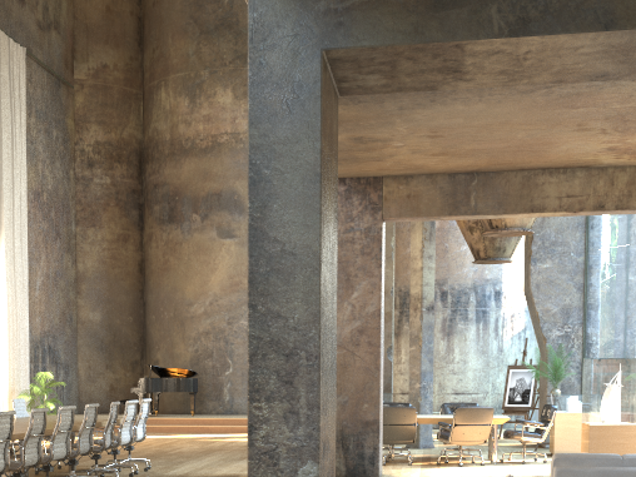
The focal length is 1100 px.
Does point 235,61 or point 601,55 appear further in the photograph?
point 235,61

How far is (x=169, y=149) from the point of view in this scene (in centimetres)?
2926

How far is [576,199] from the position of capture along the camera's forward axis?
1428cm

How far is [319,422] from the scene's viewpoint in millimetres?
6648

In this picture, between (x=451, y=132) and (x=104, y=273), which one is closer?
(x=451, y=132)

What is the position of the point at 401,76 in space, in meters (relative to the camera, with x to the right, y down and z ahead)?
(0.52, -1.00, 7.56)

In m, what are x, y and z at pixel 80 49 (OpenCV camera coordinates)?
(-6.19, -4.85, 29.71)

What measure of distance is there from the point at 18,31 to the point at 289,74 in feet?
66.3

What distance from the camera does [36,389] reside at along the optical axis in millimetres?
23193

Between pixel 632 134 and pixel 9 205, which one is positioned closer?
pixel 632 134

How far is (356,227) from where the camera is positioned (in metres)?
14.5

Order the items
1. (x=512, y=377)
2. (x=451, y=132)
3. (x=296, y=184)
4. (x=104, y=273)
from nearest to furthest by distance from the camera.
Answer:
(x=296, y=184) < (x=451, y=132) < (x=512, y=377) < (x=104, y=273)

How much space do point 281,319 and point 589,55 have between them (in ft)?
7.98

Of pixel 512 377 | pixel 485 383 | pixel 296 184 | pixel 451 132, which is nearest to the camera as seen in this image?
pixel 296 184

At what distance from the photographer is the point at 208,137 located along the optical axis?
28.8 meters

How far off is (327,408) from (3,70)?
19.0m

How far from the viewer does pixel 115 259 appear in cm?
2957

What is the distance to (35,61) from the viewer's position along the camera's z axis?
87.6 ft

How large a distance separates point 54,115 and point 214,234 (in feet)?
16.1

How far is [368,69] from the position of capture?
7357 millimetres

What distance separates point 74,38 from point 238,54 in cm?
442

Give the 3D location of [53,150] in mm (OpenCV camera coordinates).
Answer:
(-6520, -2169, 27611)

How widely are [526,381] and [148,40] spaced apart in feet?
45.7
